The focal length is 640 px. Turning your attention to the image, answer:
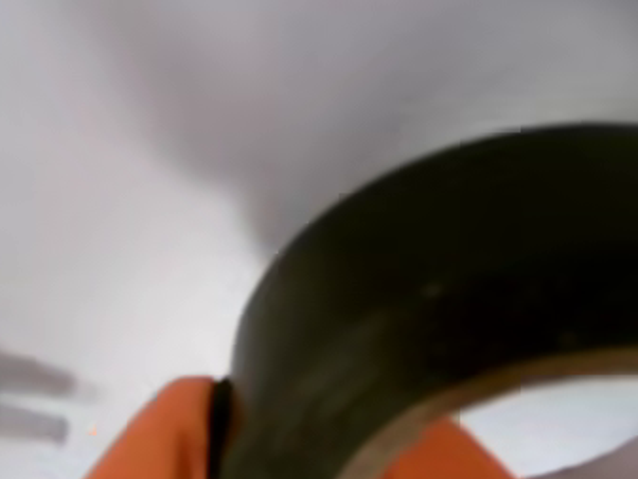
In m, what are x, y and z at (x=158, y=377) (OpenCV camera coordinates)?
(-0.024, 0.021, 0.095)

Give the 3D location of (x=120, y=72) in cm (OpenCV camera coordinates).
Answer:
(-2.1, -1.7, 6.6)

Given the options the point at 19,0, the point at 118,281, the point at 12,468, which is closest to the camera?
the point at 19,0

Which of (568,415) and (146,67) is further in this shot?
(568,415)

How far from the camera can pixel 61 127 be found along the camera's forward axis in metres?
0.07

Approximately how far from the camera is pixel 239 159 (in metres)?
0.07

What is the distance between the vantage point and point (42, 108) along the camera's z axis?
6.8 cm

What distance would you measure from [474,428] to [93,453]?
2.47 inches

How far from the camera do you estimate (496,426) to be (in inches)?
4.30

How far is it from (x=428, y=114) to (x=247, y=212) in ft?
0.08

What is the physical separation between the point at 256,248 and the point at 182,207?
0.036 ft

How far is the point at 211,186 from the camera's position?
76mm

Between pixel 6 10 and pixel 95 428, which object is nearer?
pixel 6 10

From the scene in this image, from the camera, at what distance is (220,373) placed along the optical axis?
0.10 metres

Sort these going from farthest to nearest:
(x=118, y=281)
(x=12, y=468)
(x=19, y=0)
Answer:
(x=12, y=468) > (x=118, y=281) > (x=19, y=0)

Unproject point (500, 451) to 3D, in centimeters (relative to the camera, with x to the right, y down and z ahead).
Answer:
(3.1, 3.7, 11.3)

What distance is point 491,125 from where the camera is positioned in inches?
2.91

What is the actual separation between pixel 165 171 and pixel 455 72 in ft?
0.11

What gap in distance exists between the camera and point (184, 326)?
8.9 cm

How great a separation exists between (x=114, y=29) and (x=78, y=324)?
0.04m

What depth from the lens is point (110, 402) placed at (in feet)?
0.32

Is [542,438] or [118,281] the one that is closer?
[118,281]
